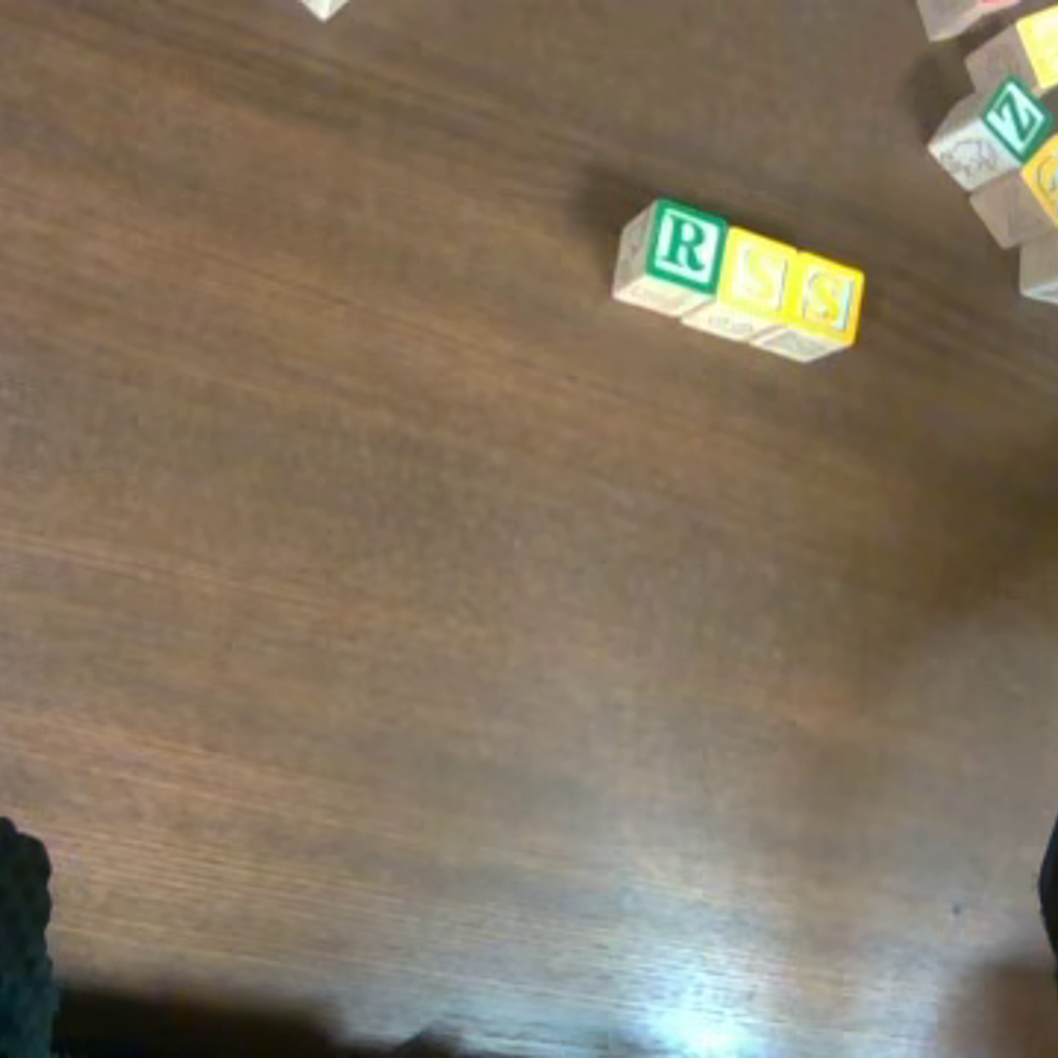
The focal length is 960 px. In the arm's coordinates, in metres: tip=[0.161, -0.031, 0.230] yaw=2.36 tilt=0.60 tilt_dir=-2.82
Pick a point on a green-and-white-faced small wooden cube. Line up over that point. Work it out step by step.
Green-and-white-faced small wooden cube: pixel (668, 274)
Going straight down, the gripper lands at: (297, 674)
Error right in the image ≈ 0.125 m
Error up in the image ≈ 0.145 m
Image right, in the arm's axes = (cos(yaw), sin(yaw)) = (cos(2.36), sin(2.36)) = (-0.710, 0.704)
Image up, in the arm's axes = (-sin(yaw), cos(yaw)) = (-0.704, -0.710)
Move = error right × image right + error up × image up = 0.125 × (-0.710, 0.704) + 0.145 × (-0.704, -0.710) = (-0.191, -0.015) m
Goal = tip + move = (0.161, -0.031) + (-0.191, -0.015) = (-0.030, -0.046) m
Length of the move = √((-0.191)² + (-0.015)²) = 0.192 m
Lined up already (within 0.02 m)? 0.192 ≥ 0.02, so no
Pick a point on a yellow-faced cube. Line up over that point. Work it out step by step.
Yellow-faced cube: pixel (759, 263)
Going straight down, the gripper lands at: (297, 674)
Error right in the image ≈ 0.162 m
Error up in the image ≈ 0.154 m
Image right, in the arm's axes = (cos(yaw), sin(yaw)) = (cos(2.36), sin(2.36)) = (-0.710, 0.704)
Image up, in the arm's axes = (-sin(yaw), cos(yaw)) = (-0.704, -0.710)
Move = error right × image right + error up × image up = 0.162 × (-0.710, 0.704) + 0.154 × (-0.704, -0.710) = (-0.223, 0.005) m
Goal = tip + move = (0.161, -0.031) + (-0.223, 0.005) = (-0.062, -0.026) m
Length of the move = √((-0.223)² + 0.005²) = 0.223 m
Lined up already (within 0.02 m)? 0.223 ≥ 0.02, so no
